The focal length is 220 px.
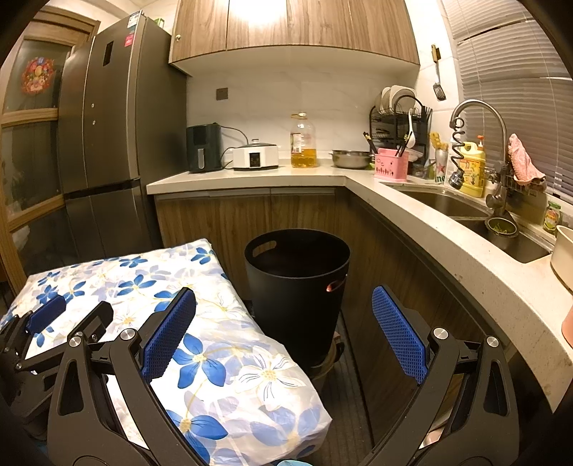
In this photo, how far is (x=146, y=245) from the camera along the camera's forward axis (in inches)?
37.49

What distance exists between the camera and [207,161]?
1.20m

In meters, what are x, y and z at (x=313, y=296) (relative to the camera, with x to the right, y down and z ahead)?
(0.053, 0.120, 0.369)

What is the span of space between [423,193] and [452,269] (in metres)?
0.67

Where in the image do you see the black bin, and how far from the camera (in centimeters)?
(297, 287), 35.6 centimeters

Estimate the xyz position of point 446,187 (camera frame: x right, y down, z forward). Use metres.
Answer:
(0.756, -0.190, 0.795)

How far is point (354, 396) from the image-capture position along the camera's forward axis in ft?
2.17

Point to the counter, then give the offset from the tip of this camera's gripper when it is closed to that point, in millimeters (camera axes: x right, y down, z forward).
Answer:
(412, 215), offset (257, -62, 255)

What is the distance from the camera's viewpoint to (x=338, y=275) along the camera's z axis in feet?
1.24

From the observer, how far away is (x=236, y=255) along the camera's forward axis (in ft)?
3.57

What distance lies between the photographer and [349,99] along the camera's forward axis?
1288 millimetres

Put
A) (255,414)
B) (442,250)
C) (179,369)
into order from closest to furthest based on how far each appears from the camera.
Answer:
(255,414) < (179,369) < (442,250)

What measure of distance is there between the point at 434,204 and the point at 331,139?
0.85 metres

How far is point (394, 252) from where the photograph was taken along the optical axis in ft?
1.70

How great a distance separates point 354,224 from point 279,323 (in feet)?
2.00

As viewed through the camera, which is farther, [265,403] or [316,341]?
[316,341]

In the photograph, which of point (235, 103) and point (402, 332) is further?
point (235, 103)

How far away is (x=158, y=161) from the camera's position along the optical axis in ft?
3.42

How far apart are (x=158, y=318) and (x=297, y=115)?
4.222ft
